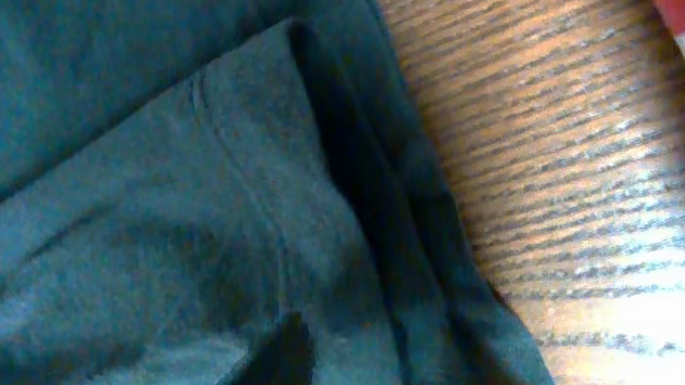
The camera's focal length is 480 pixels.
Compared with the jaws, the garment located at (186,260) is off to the left.
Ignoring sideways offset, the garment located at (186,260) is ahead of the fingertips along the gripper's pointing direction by 30 mm.
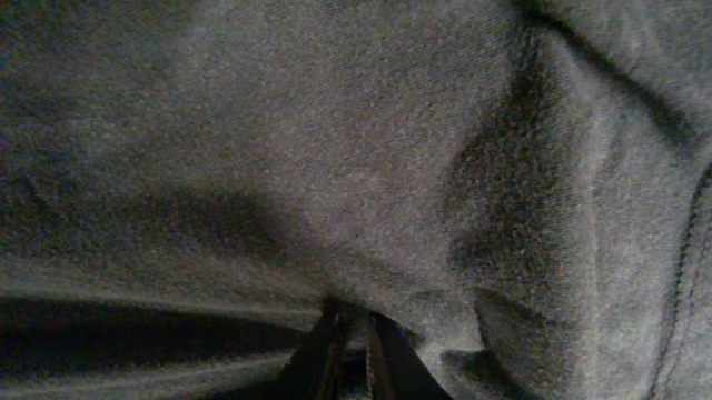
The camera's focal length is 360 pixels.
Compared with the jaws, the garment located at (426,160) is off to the right.
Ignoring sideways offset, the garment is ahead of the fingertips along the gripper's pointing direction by 9 mm.
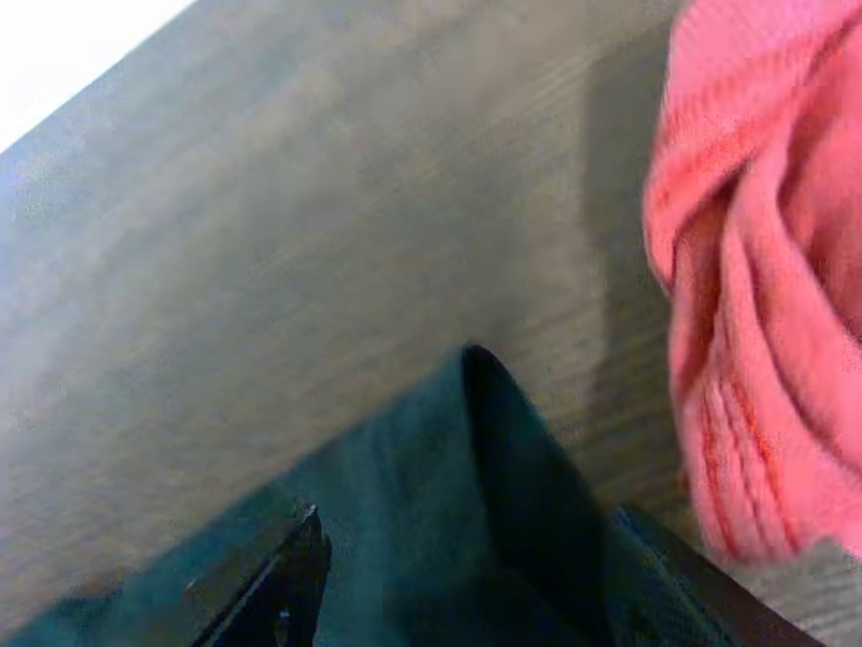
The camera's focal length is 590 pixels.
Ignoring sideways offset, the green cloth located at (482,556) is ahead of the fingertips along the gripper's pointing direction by 11 mm.
